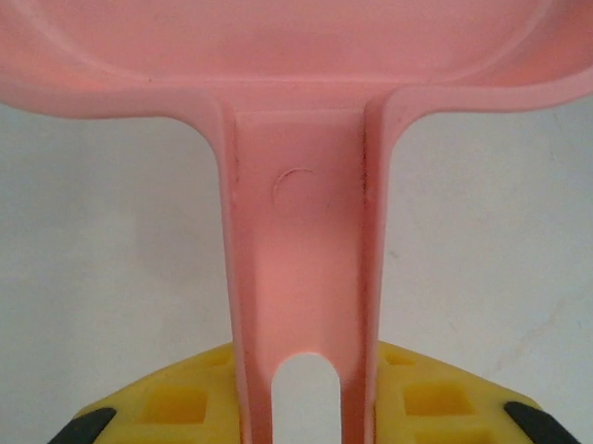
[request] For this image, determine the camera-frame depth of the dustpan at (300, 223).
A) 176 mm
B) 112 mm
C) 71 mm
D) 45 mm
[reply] C
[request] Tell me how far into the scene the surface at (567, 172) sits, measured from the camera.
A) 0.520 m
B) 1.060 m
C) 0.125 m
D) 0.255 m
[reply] D
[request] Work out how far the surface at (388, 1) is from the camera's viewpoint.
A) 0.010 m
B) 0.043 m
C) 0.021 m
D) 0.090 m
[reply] D
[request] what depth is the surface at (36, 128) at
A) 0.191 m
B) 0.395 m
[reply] A
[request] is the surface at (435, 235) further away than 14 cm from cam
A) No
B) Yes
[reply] B
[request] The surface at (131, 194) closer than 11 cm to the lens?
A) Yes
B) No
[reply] B
